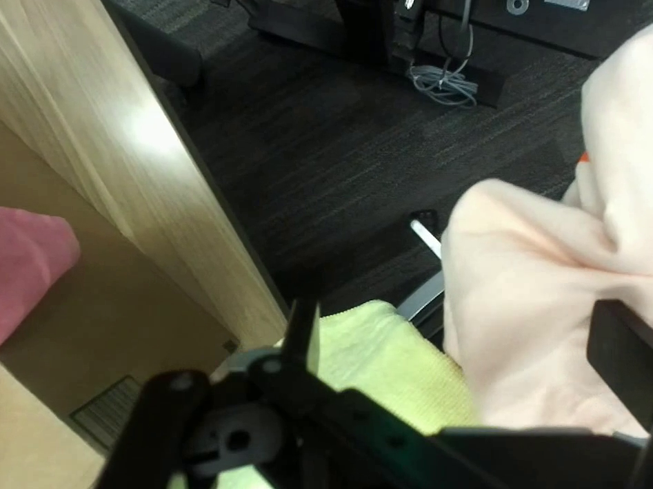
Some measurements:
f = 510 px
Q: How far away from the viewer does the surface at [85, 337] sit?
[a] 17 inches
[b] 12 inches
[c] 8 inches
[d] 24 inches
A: a
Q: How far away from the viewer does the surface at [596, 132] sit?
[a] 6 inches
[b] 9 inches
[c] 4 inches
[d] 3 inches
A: a
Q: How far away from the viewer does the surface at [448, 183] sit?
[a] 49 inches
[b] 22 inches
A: a
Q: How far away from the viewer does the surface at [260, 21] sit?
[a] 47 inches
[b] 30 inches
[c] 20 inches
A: a
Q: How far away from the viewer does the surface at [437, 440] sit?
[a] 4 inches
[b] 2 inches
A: a
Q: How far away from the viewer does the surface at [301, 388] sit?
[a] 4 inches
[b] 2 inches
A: a
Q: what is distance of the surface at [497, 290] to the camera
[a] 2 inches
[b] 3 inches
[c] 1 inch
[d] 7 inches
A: d
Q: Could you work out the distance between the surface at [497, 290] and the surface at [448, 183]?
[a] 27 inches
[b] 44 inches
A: b
